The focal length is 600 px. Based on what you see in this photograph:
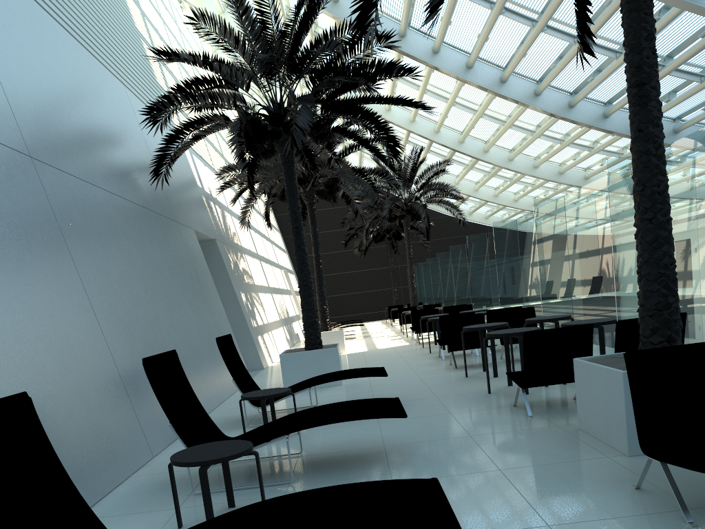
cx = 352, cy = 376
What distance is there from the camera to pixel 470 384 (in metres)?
8.66

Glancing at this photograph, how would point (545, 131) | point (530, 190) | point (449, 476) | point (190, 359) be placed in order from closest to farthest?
point (449, 476) → point (190, 359) → point (545, 131) → point (530, 190)

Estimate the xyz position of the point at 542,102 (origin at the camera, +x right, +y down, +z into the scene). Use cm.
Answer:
(498, -717, 1575)

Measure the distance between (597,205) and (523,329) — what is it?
8.03ft

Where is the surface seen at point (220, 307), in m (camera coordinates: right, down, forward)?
(-2.67, -1.39, 12.16)

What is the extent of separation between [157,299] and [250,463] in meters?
3.74

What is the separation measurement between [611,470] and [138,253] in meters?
6.69

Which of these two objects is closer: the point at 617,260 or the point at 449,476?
the point at 449,476

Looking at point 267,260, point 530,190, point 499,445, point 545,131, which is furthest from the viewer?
point 530,190

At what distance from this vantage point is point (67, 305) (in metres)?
5.69

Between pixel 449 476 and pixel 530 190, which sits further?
pixel 530 190

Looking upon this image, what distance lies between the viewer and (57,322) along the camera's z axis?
539 centimetres

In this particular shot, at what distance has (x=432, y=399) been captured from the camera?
7.84 metres

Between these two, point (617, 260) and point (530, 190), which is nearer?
point (617, 260)

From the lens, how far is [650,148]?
15.3ft

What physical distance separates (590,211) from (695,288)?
2.86m

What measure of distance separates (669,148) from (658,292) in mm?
2710

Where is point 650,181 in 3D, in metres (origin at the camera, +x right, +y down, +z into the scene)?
(2.34, -1.53, 4.71)

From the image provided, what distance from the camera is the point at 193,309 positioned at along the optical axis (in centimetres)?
1005

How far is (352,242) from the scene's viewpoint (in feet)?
113

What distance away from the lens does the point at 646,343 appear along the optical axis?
4.90m

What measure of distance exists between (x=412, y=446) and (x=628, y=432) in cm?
186

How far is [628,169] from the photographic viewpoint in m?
6.95
